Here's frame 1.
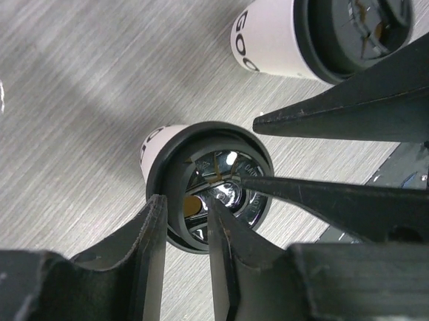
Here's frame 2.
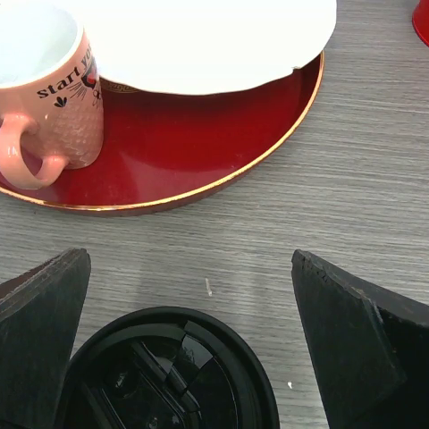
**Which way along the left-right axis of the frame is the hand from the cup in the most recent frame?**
right

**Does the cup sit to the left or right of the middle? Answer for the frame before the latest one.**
right

